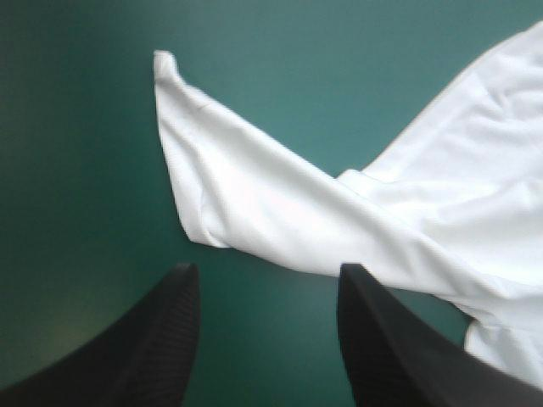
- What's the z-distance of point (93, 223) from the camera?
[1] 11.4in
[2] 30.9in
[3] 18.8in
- 1
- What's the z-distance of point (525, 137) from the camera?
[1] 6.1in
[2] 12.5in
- 2
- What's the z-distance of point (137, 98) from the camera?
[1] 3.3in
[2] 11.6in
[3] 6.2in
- 2
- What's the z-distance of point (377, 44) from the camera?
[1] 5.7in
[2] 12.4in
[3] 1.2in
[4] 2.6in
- 2
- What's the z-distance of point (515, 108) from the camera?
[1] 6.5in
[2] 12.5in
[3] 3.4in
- 2
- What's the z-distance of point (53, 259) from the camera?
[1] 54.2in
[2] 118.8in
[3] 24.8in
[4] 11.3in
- 4
